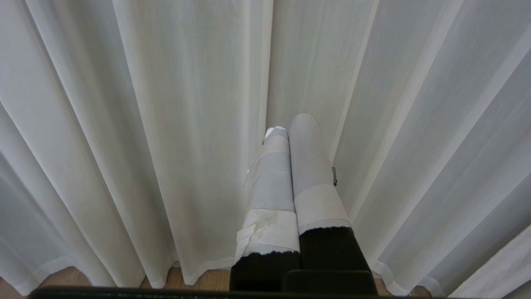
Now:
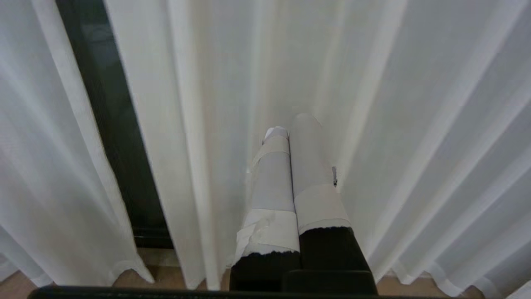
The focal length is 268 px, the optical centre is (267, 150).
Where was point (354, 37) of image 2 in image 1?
[236, 34]
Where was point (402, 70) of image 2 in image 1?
[298, 67]
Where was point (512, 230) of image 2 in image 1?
[445, 230]
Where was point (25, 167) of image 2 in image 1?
out of view
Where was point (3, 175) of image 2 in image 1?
out of view
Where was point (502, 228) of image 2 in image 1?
[436, 228]
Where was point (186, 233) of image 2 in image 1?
[119, 232]
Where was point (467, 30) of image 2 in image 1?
[349, 26]
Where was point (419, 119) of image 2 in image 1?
[324, 117]
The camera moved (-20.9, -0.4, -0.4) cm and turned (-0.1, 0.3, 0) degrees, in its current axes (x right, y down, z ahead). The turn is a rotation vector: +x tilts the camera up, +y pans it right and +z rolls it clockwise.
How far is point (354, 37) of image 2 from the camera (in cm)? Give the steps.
In image 1: (236, 34)
Lens distortion: small
With the camera's turn undone = (236, 34) rotated by (0.1, -0.3, 0) degrees = (235, 33)
Disparity in x = 235 - 354 = -119 px
Pixels from centre = 235 - 267 = -32 px
Depth = (focal length * move right - pixels from centre * move ahead) / disparity = (268 * (-20.9) - (-32) * (-0.4)) / (-119) = (-5601.2 - 12.8) / (-119) = -5614 / (-119) = 47.2 cm
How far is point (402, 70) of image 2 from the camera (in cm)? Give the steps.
In image 1: (298, 67)
Lens distortion: small
With the camera's turn undone = (298, 67) rotated by (0.1, -0.3, 0) degrees = (297, 67)
Disparity in x = 297 - 402 = -105 px
Pixels from centre = 297 - 267 = 30 px
Depth = (focal length * move right - pixels from centre * move ahead) / disparity = (268 * (-20.9) - 30 * (-0.4)) / (-105) = (-5601.2 - (-12)) / (-105) = -5589.2 / (-105) = 53.2 cm
